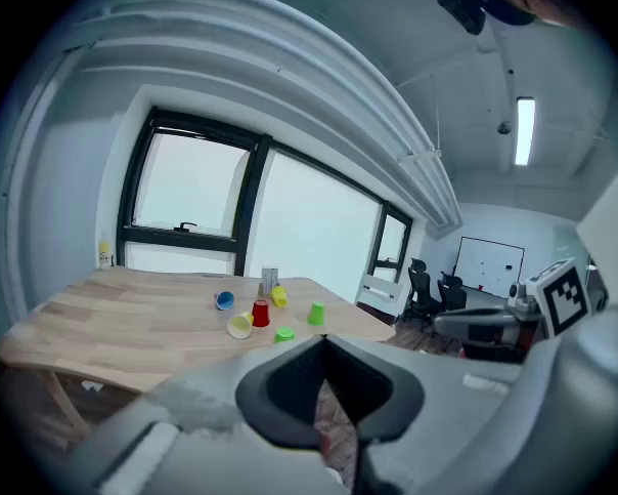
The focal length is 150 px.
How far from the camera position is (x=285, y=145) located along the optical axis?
46.52 inches

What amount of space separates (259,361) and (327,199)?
1611 millimetres

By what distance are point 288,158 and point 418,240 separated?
240.7 cm

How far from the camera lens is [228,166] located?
1.054 m

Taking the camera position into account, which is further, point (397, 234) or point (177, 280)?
point (397, 234)

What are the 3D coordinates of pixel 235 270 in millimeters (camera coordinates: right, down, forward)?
(-560, 168, 1120)

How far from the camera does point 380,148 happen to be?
1218 millimetres

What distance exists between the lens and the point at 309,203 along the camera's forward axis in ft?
4.797

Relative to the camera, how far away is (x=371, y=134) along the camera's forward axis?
107.0 cm

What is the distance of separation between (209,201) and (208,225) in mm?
184

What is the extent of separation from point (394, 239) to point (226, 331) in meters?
2.562

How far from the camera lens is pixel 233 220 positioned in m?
1.122

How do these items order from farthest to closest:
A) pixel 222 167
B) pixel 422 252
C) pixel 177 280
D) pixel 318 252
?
pixel 422 252 > pixel 318 252 > pixel 222 167 > pixel 177 280

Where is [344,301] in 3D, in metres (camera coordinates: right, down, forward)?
(0.198, 0.307, 0.826)

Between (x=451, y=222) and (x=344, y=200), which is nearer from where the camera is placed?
(x=344, y=200)

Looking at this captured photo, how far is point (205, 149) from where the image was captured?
93.5cm

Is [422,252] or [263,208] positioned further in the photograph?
[422,252]

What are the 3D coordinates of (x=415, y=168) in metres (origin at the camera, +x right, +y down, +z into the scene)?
(1.091, -0.838, 1.307)

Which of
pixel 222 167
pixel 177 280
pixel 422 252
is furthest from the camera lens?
pixel 422 252

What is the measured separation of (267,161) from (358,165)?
2.563 feet

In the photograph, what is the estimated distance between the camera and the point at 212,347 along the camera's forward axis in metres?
0.324

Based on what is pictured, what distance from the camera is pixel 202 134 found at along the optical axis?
33.80 inches

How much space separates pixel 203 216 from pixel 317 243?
41.49 inches
